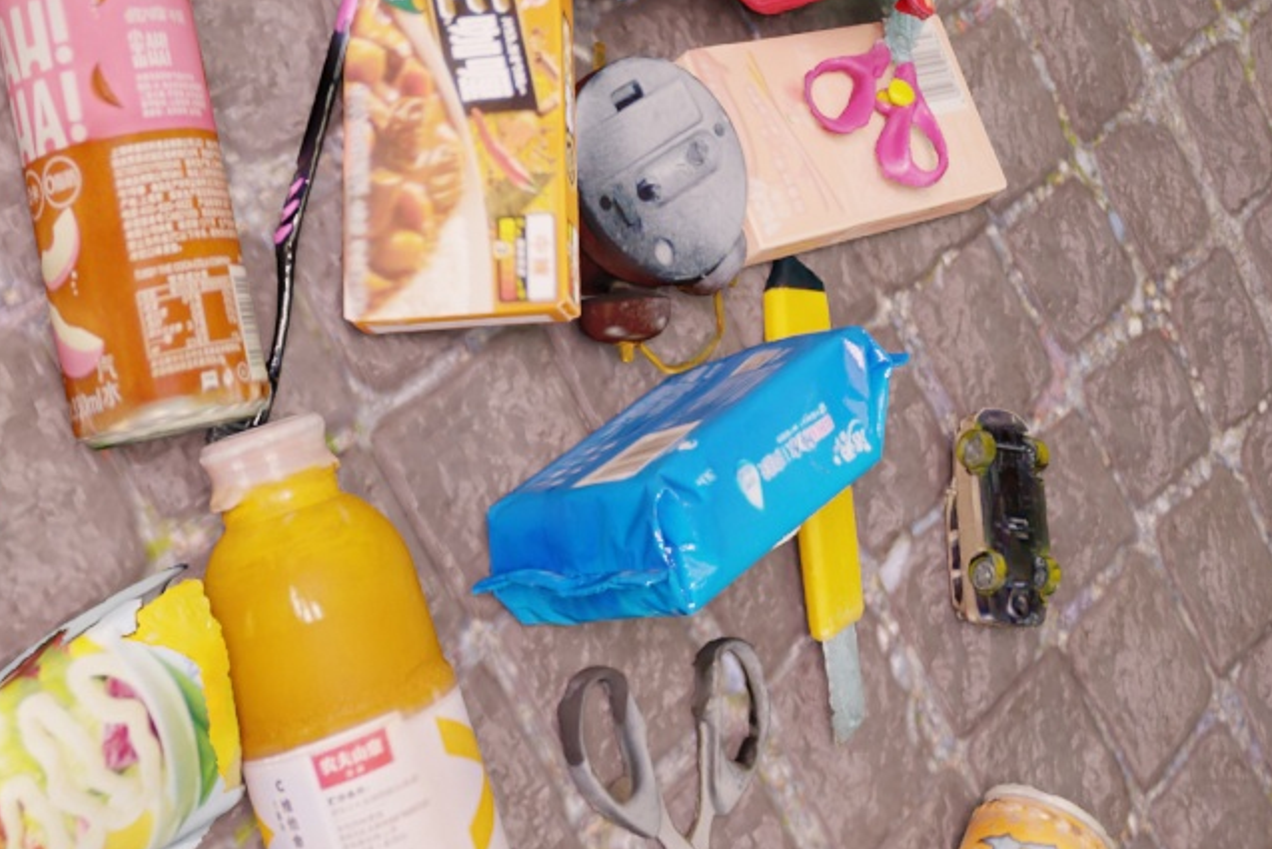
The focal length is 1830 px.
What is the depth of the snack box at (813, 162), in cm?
75.6
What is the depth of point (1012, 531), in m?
0.75
